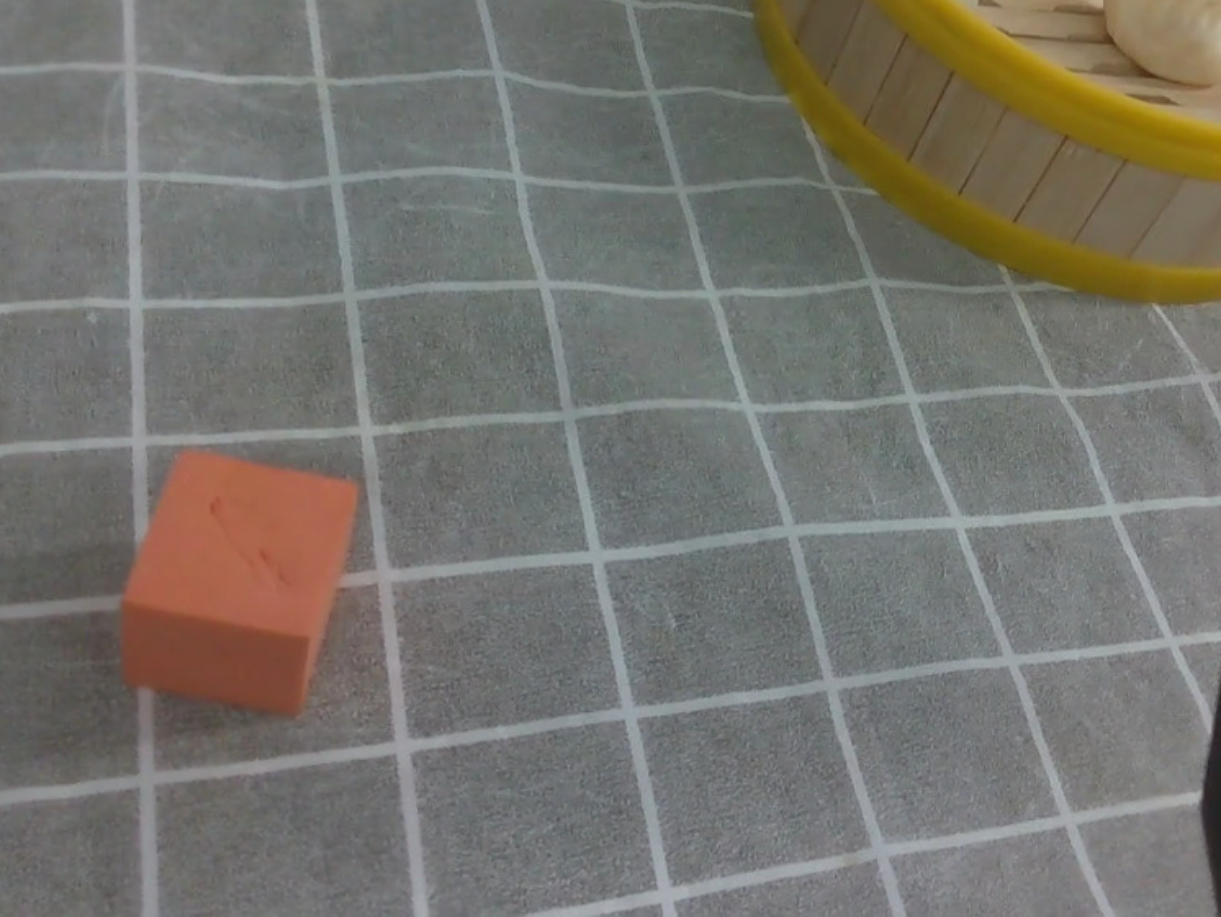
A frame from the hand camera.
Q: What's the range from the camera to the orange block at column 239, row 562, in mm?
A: 280 mm.
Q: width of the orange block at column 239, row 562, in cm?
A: 3.6 cm.
